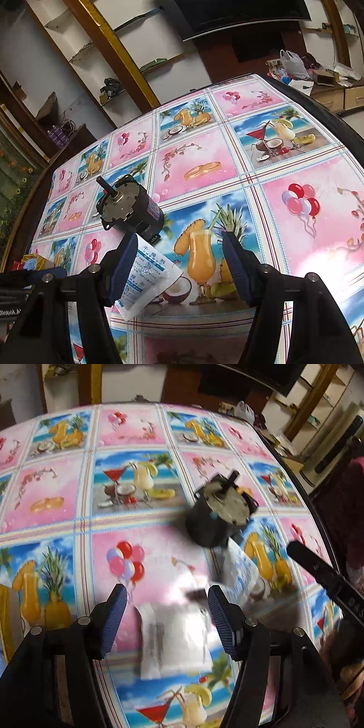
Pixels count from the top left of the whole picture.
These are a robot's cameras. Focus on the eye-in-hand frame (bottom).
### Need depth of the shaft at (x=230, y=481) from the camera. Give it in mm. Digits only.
147

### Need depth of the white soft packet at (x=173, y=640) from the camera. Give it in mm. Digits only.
146

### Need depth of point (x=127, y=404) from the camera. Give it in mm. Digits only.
279

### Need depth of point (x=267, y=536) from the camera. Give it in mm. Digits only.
238

